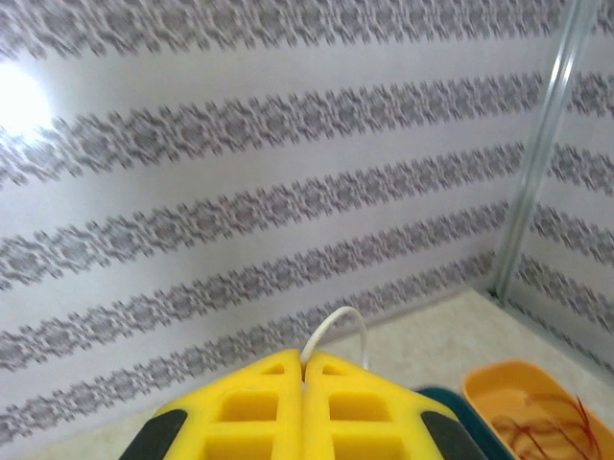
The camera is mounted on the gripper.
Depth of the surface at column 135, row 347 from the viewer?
610 millimeters
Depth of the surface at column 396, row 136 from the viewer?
651 millimeters
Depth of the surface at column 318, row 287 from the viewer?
726 millimeters
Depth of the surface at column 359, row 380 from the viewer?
74 millimeters
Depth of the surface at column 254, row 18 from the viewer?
479 millimeters
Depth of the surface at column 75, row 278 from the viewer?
522 millimeters
